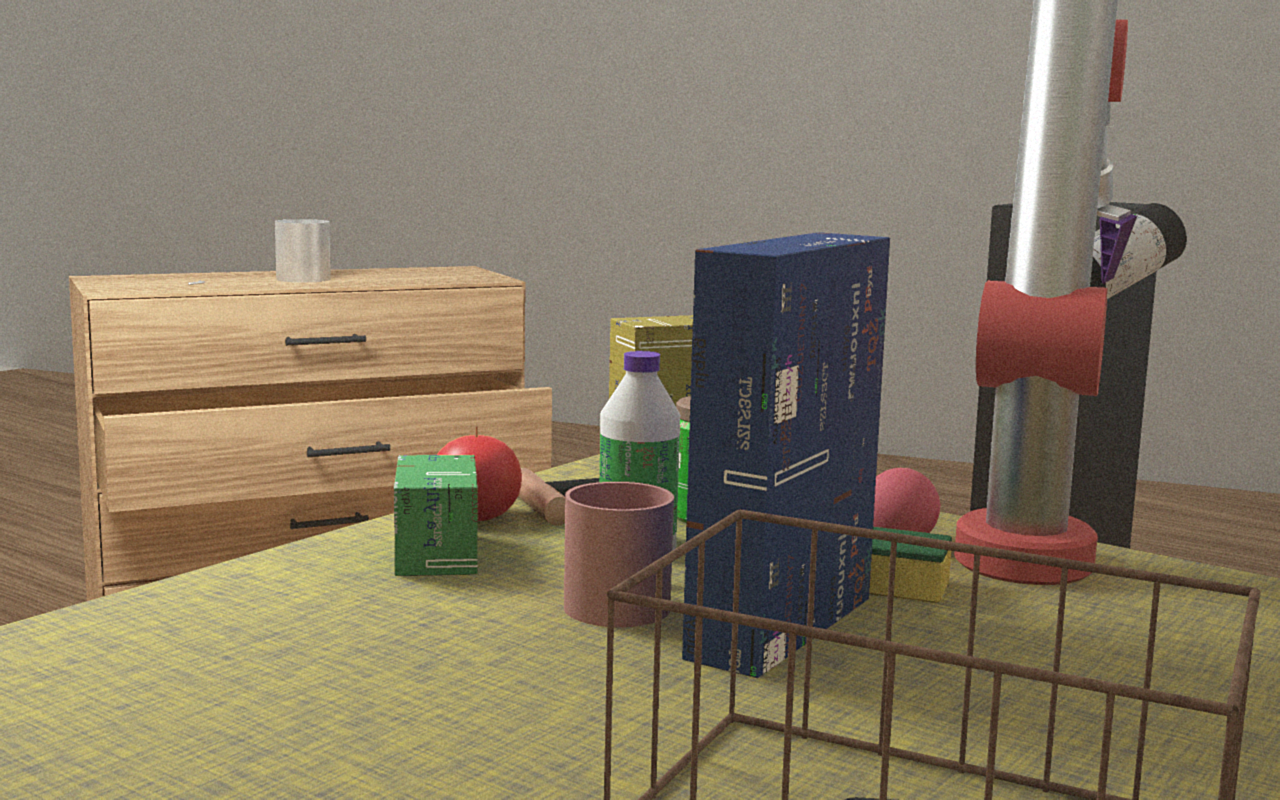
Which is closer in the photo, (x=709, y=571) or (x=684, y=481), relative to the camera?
(x=709, y=571)

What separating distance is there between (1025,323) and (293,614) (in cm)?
60.3

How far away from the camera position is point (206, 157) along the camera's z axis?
514.9cm

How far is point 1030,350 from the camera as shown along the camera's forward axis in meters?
1.121

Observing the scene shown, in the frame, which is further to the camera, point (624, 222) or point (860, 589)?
point (624, 222)

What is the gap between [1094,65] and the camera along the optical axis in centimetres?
114.0

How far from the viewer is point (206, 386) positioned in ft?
7.284

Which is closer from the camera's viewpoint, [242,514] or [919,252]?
[242,514]

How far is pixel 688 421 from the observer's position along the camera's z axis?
4.168ft

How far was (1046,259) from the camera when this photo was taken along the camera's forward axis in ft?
3.708

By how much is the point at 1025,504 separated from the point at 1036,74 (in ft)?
1.145

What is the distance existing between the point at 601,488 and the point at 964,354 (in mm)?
3460

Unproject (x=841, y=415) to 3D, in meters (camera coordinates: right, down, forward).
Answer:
(0.142, 0.011, 1.005)

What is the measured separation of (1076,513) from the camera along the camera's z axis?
2629mm

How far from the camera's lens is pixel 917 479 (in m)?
1.221

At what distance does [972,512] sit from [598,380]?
360.6cm

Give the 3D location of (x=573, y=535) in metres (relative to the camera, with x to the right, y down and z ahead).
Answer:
(-0.048, 0.098, 1.030)

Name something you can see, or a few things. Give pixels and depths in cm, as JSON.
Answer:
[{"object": "box", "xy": [435, 515], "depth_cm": 112.0}, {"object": "ball", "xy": [905, 501], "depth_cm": 120.9}]
